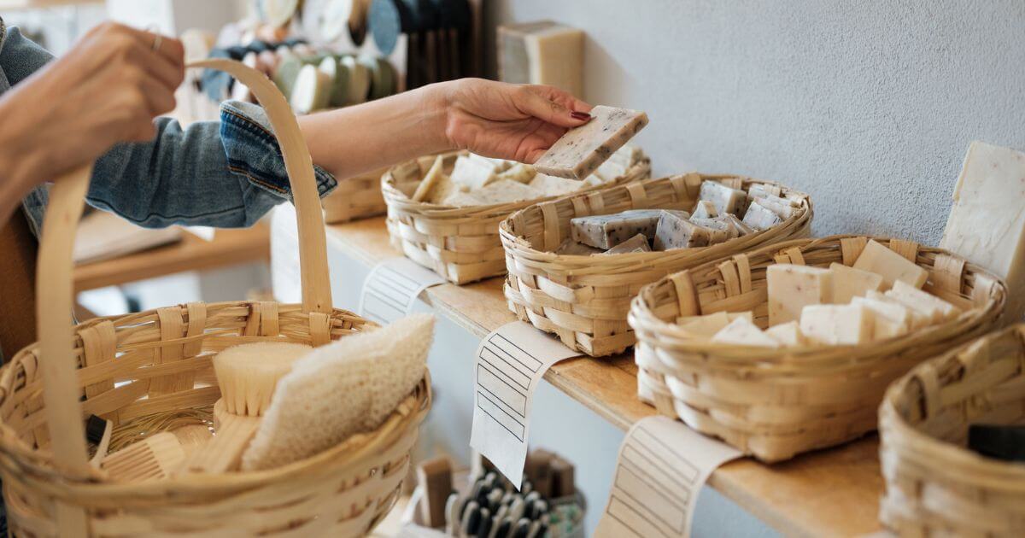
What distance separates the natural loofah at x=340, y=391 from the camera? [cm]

83.6 cm

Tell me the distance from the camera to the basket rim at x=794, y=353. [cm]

81.1 cm

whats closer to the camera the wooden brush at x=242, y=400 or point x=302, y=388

point x=302, y=388

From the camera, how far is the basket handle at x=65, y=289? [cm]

78.4 cm

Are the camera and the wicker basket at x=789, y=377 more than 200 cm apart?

nope

